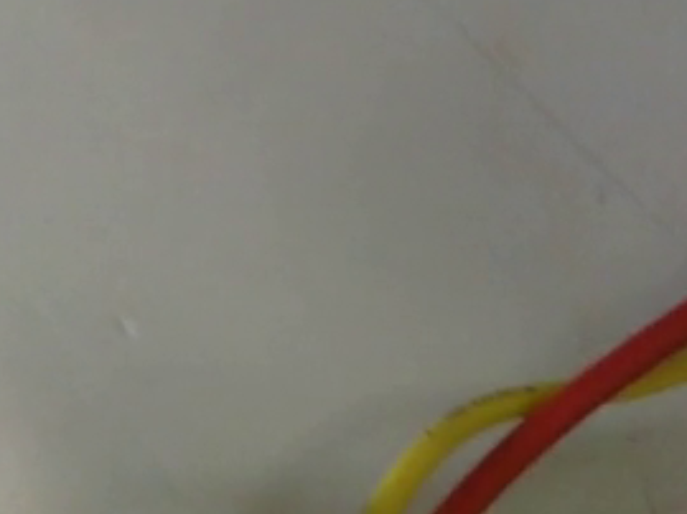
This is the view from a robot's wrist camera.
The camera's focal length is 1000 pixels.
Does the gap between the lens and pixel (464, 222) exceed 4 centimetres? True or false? true
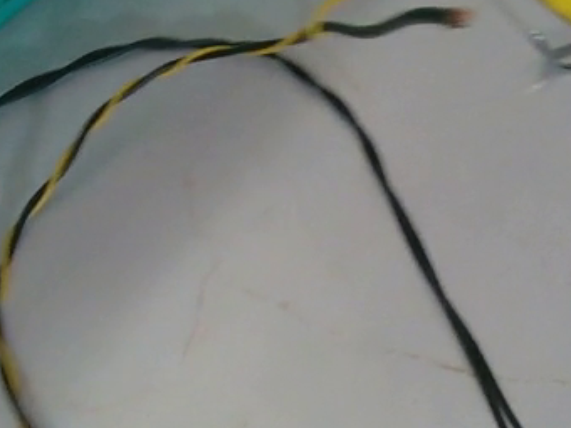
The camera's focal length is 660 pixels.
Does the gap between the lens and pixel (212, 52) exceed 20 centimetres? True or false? true
